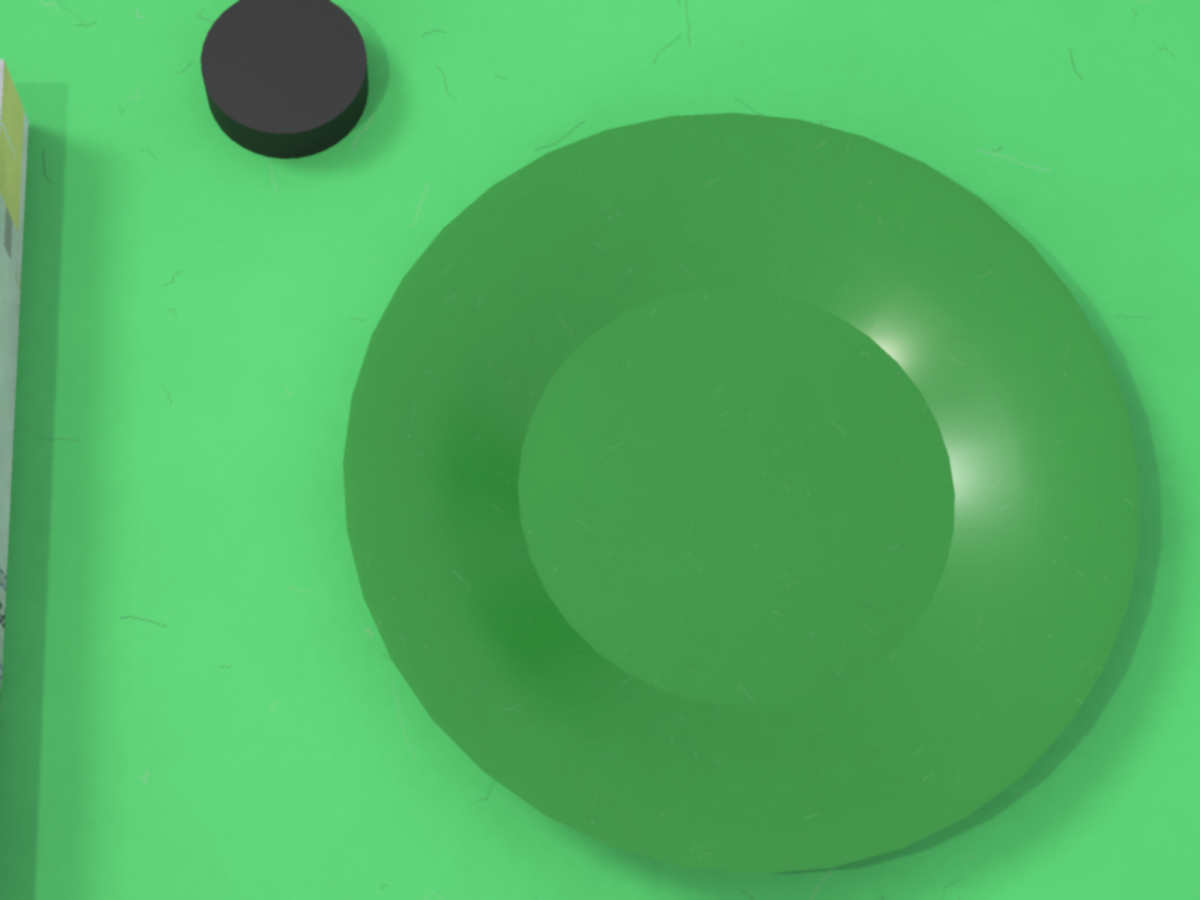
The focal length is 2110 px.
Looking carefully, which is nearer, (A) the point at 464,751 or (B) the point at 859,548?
(A) the point at 464,751

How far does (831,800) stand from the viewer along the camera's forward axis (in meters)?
0.425

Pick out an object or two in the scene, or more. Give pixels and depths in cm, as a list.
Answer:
- cap [285,75]: 47.4 cm

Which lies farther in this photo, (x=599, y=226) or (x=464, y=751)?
(x=599, y=226)

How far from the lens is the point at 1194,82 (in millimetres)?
503

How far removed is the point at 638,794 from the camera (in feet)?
1.386

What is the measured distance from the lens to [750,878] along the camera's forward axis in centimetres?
43.3

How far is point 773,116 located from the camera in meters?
0.492

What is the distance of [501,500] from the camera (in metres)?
0.450

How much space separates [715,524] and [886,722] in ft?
0.184

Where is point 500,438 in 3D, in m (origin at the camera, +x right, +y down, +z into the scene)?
(-0.021, -0.002, 0.454)

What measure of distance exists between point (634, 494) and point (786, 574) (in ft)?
0.121

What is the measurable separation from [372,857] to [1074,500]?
0.166 m

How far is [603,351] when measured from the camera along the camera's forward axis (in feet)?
1.526

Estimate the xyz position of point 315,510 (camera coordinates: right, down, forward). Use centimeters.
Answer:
(-6.1, 1.3, 45.3)

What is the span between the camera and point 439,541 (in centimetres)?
44.0
